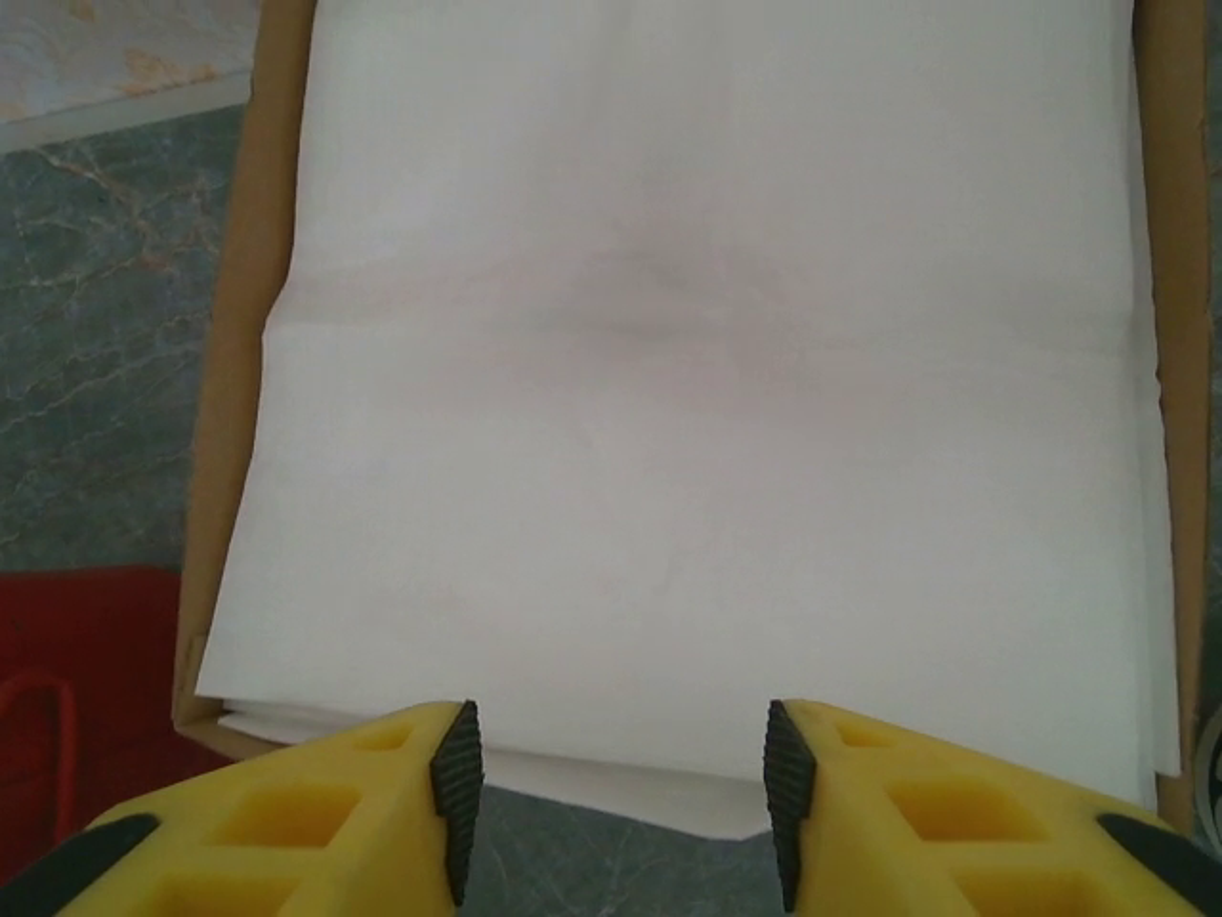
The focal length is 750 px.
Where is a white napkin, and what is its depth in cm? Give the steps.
Location: (701, 344)
Opposite edges: (265, 353), (1155, 403)
Size in the image = √((1155 - 265)² + (403 - 353)²) = 891 px
Physical size ≈ 20.2 cm
Depth = focal length · physical size / size in the image = 750 · 20.2 / 891 = 17.0 cm
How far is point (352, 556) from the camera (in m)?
0.176
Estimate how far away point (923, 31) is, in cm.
17.0
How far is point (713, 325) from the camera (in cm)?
17.0
